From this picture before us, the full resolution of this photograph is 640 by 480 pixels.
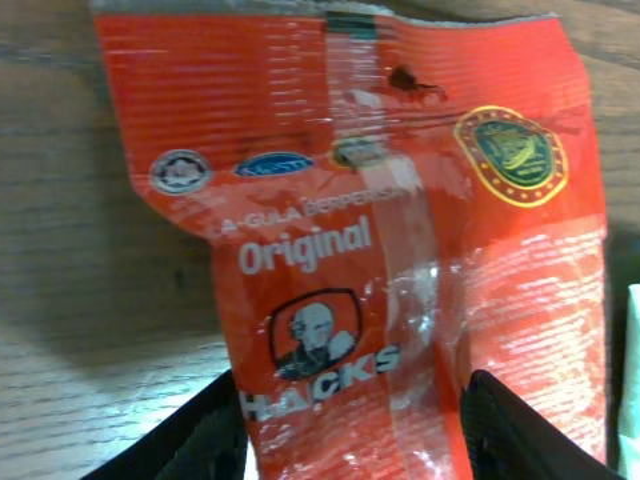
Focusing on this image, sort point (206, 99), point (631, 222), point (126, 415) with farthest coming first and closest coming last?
point (631, 222), point (126, 415), point (206, 99)

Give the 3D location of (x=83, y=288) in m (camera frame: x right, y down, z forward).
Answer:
(-0.054, 0.011, 0.103)

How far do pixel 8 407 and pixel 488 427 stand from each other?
0.106m

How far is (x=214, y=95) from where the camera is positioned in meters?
0.091

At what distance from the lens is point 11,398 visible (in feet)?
0.343

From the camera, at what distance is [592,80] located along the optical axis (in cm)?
12.2

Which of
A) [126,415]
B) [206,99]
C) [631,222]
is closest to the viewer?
[206,99]

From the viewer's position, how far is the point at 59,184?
3.88 inches

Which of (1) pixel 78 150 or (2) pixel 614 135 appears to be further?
(2) pixel 614 135

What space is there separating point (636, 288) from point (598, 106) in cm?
5.8

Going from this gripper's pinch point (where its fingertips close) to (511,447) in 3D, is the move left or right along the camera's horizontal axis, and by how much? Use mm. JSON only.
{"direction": "right", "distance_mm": 22}

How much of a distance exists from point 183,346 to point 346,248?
0.056 metres

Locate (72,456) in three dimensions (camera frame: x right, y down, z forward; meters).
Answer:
(-0.060, 0.053, 0.110)

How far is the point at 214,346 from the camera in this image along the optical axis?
0.369ft

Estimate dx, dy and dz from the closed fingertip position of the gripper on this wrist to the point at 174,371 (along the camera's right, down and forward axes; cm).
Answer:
(-4.3, -0.1, 1.6)

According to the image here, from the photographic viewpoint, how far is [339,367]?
8.0 cm

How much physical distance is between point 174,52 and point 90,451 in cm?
9.7

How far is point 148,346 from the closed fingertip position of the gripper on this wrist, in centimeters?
5.1

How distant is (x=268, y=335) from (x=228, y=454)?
0.094ft

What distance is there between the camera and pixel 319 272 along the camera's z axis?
0.254ft

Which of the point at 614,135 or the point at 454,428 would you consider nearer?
the point at 454,428

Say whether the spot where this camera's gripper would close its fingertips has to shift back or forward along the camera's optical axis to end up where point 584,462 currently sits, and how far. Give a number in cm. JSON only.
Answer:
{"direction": "back", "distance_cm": 4.0}

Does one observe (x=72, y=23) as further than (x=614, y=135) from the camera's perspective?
No

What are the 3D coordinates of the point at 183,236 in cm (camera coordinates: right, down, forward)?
(-3.2, -0.1, 10.6)

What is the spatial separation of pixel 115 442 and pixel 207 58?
0.095 meters

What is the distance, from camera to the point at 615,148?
0.128m

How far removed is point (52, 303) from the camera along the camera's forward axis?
103 mm
